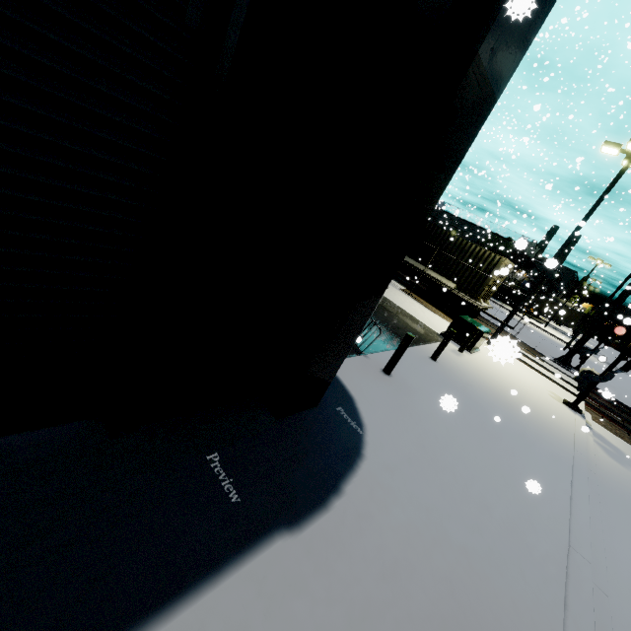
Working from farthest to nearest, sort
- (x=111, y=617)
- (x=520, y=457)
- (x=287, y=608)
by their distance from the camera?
(x=520, y=457) → (x=287, y=608) → (x=111, y=617)

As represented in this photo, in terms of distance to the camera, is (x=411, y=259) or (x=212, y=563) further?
(x=411, y=259)

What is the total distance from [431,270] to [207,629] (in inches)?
750

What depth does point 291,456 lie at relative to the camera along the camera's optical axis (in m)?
4.24

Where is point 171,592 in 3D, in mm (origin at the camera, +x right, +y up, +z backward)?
(-1155, -2212, -2523)

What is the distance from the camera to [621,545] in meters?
6.41

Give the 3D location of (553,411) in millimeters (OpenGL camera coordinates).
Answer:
(8561, -3456, -11344)

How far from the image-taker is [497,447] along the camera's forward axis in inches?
280

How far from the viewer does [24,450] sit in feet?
9.57

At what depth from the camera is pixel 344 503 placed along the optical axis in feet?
13.1

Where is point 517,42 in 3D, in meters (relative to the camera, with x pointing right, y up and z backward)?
(2.11, 2.86, -3.30)

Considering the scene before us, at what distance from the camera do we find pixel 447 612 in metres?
3.36

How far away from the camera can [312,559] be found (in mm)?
3209

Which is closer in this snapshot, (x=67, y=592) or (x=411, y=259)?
(x=67, y=592)

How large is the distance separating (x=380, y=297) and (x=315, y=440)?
2.33 metres

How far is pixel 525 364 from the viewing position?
636 inches

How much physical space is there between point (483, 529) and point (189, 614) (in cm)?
419

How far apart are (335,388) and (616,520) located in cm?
734

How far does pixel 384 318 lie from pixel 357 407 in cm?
660

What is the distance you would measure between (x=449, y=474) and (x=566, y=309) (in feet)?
176

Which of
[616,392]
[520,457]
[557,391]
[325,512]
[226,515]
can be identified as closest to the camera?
[226,515]

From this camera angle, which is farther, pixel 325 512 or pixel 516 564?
pixel 516 564

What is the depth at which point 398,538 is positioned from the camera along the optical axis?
3891 millimetres
